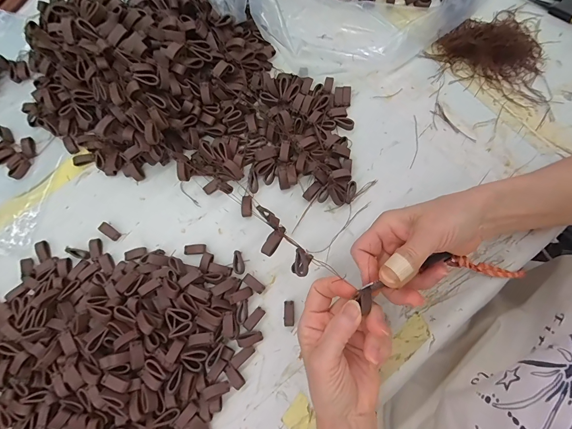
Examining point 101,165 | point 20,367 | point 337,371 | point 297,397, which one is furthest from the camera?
point 101,165

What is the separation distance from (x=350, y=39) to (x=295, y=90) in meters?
0.11

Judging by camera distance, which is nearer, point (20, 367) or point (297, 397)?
point (297, 397)

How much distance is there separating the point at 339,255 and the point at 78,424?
10.89 inches

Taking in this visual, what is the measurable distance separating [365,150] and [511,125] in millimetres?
164

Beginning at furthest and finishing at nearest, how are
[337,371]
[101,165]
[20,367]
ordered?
[101,165] > [20,367] > [337,371]

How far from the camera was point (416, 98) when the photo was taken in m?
0.34

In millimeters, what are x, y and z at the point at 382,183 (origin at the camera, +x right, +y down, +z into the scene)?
(105, -34, 328)

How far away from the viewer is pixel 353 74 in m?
0.36

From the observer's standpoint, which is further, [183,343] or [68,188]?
[68,188]

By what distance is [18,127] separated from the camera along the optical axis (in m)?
0.41

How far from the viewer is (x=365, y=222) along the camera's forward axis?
32.2 cm

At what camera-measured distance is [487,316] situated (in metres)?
0.34

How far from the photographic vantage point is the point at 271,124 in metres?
0.34

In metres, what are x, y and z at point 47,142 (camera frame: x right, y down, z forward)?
(-0.277, -0.085, 0.402)

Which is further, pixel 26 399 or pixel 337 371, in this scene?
pixel 26 399

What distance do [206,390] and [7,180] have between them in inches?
13.08

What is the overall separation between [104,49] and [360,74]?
0.868ft

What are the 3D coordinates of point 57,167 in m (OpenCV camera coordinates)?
(-0.258, -0.053, 0.388)

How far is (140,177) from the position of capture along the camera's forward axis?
0.37 metres

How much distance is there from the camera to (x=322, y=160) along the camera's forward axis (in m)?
0.33

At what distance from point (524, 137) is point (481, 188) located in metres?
0.14

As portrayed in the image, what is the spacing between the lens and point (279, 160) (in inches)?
13.42
